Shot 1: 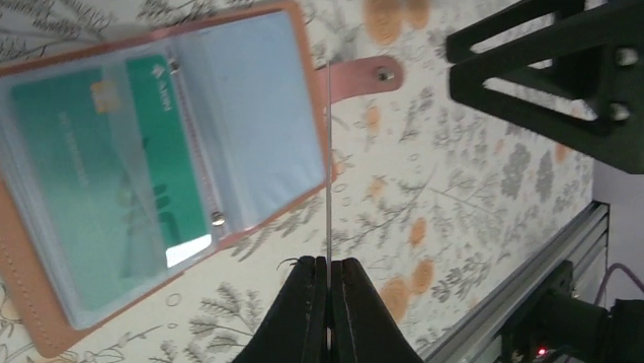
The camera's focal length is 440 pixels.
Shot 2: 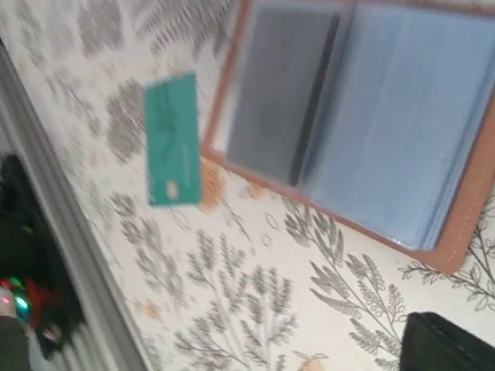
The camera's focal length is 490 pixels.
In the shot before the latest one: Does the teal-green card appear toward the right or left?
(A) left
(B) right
A
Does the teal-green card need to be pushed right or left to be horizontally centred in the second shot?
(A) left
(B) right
B
